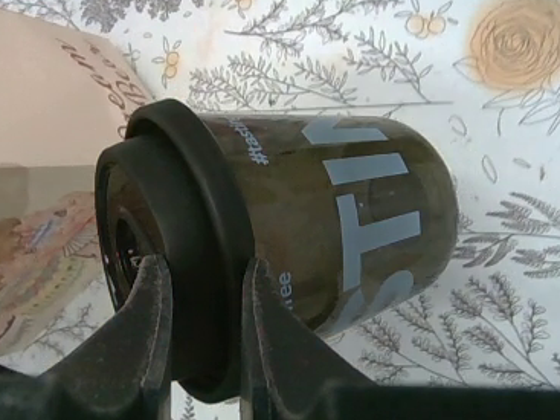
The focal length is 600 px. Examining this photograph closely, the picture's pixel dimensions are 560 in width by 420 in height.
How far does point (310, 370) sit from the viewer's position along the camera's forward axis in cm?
8.4

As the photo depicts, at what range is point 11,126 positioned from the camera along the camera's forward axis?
245 mm

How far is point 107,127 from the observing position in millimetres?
300

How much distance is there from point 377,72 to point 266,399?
257 mm

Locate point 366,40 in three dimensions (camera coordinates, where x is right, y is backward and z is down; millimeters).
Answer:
(44, -309, -86)

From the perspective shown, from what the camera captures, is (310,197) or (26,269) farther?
(26,269)

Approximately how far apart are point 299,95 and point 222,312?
0.202m

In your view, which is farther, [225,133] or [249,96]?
[249,96]

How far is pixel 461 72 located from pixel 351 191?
0.145 metres

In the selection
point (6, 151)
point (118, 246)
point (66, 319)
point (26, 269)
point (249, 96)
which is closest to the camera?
point (118, 246)

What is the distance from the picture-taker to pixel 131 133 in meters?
0.171

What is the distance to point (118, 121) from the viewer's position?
1.025 feet

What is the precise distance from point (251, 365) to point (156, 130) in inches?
3.67

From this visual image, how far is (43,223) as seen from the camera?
28.6 centimetres

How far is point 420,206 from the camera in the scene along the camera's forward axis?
190 mm

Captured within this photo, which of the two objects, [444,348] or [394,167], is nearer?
[394,167]

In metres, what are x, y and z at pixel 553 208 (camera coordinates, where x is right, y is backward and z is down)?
(0.116, -0.268, -0.001)

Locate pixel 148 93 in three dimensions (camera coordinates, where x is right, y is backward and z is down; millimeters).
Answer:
(-82, -369, -73)

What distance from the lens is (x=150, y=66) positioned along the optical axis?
37.7 centimetres

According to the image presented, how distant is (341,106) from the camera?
1.032 ft

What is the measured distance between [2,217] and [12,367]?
8.85 inches

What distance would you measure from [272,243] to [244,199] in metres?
0.013

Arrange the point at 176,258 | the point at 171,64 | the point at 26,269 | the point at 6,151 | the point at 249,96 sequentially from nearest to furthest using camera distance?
the point at 176,258 → the point at 6,151 → the point at 26,269 → the point at 249,96 → the point at 171,64
